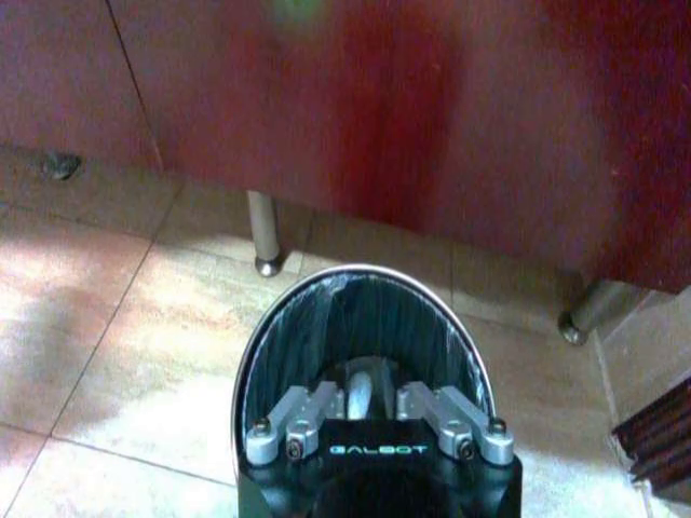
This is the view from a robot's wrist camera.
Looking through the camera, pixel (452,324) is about 34.9 centimetres away.
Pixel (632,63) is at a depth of 34.0 centimetres.
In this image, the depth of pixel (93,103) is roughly 48.7 centimetres.
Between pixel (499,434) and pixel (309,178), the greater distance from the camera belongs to pixel (309,178).
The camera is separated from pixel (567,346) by 66.0 centimetres.
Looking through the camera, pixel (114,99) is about 47.7 centimetres away.
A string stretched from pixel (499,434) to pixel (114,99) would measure 55.4 centimetres.
